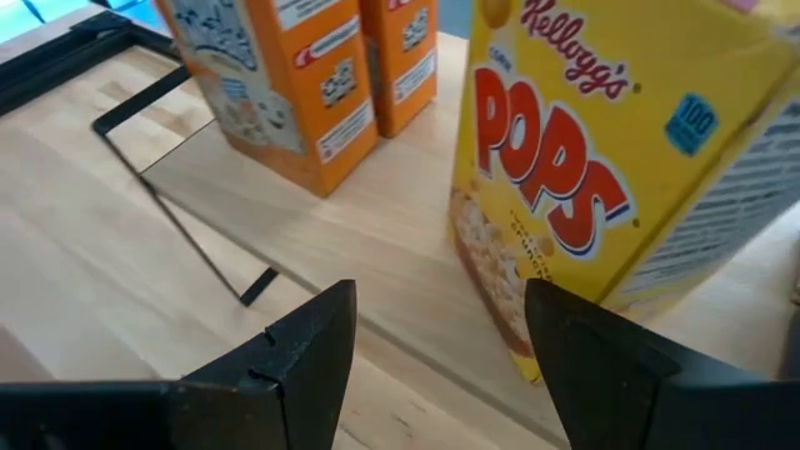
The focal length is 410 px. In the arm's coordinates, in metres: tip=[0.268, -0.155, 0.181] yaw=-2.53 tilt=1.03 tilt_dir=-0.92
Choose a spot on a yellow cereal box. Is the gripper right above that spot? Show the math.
Yellow cereal box: at (626, 173)
Spot straight below the gripper: (446, 357)
Offset right in the picture ≈ 0.032 m
Offset up in the picture ≈ -0.002 m
Picture right, in the arm's axes = (cos(yaw), sin(yaw)) = (cos(-2.53), sin(-2.53)) = (-0.819, -0.574)
Picture up, in the arm's axes = (-sin(yaw), cos(yaw)) = (0.574, -0.819)
Move = offset right · picture right + offset up · picture up = 0.032 · (-0.819, -0.574) + (-0.002) · (0.574, -0.819) = (-0.027, -0.017) m
New position = tip + move = (0.268, -0.155) + (-0.027, -0.017) = (0.241, -0.172) m
Length of the move = √((-0.027)² + (-0.017)²) = 0.032 m
Lined up (within 0.02 m)? 0.032 ≥ 0.02, so no
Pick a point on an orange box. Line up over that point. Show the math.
Orange box: at (270, 50)
Spot straight below the gripper: (446, 357)
Offset right in the picture ≈ -0.054 m
Offset up in the picture ≈ 0.076 m
Picture right, in the arm's axes = (cos(yaw), sin(yaw)) = (cos(-2.53), sin(-2.53)) = (-0.819, -0.574)
Picture up, in the arm's axes = (-sin(yaw), cos(yaw)) = (0.574, -0.819)
Move = offset right · picture right + offset up · picture up = -0.054 · (-0.819, -0.574) + 0.076 · (0.574, -0.819) = (0.088, -0.031) m
New position = tip + move = (0.268, -0.155) + (0.088, -0.031) = (0.356, -0.186) m
Length of the move = √(0.088² + (-0.031)²) = 0.093 m
Lined up already (within 0.02 m)? 0.093 ≥ 0.02, so no
